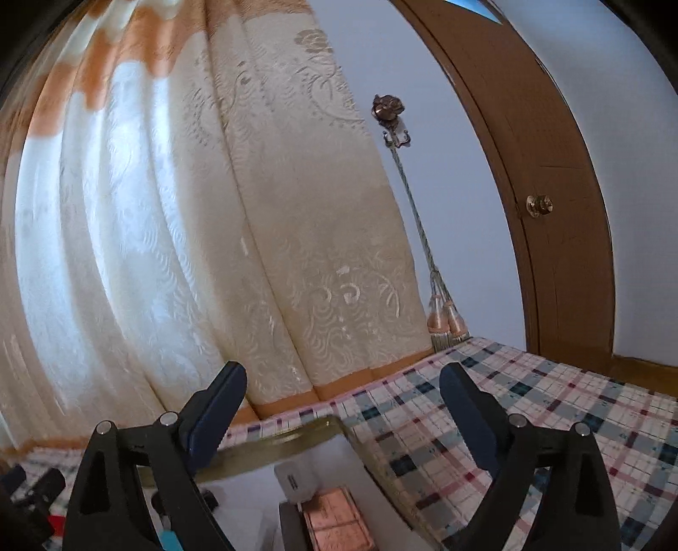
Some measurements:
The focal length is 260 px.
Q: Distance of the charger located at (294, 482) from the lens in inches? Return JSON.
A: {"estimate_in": 6.5}
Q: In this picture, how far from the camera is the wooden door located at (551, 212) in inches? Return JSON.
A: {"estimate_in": 19.4}
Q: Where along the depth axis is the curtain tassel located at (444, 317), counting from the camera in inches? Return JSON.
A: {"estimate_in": 17.8}
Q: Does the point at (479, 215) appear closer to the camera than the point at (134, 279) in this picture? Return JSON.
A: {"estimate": false}
